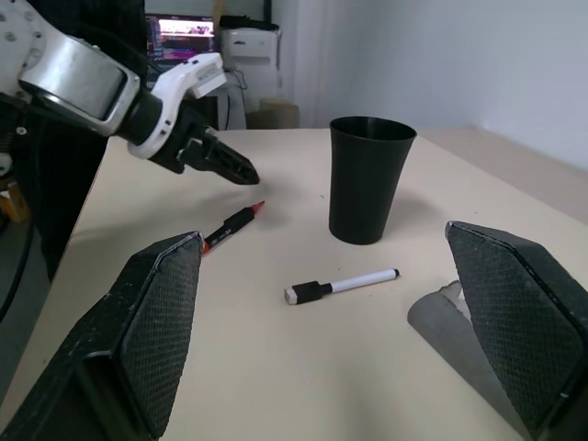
What's the depth to the spot at [163, 337]? (Unit: centimeters) Just the number.
=> 7.1
How far from the camera would you say the spot at [115, 286] is? (Unit: centimeters) Just the number.
=> 6.7
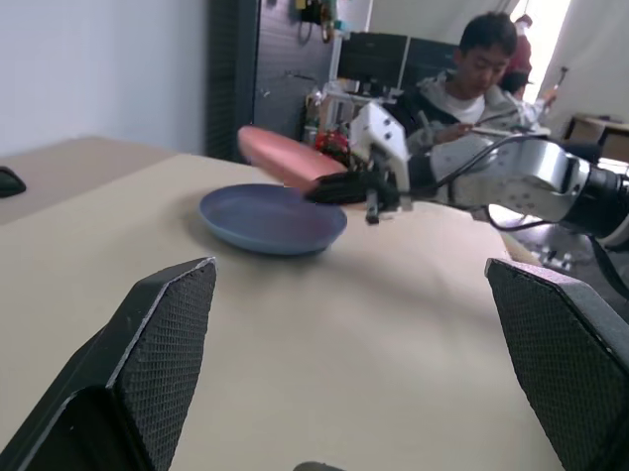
What's the depth to the spot at [576, 343]? (Unit: centimeters) Just the number.
=> 6.7
How far from the camera would you say the spot at [555, 281] is? (Unit: centimeters) Just the number.
=> 7.7
